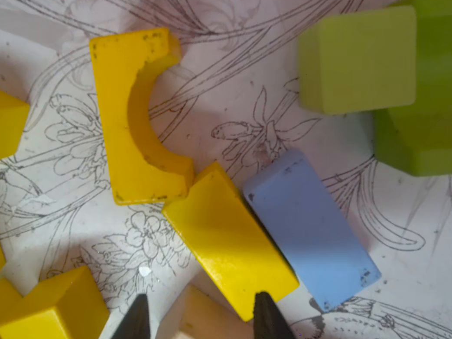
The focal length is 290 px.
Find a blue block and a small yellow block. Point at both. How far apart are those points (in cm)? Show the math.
Blue block: pixel (293, 205), depth: about 12.0 cm
Small yellow block: pixel (212, 221), depth: about 12.3 cm
Gap in the image plane: about 3.4 cm
Depth gap = 12.3 - 12.0 = 0.3 cm
Total distance = sqrt(gap in the image plane^2 + depth gap^2) = sqrt(3.4^2 + 0.3^2) = 3.4 cm
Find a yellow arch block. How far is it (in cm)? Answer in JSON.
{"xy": [152, 176], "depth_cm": 10.7}
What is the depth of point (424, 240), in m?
0.134
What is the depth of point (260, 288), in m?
0.127
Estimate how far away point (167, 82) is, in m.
0.131
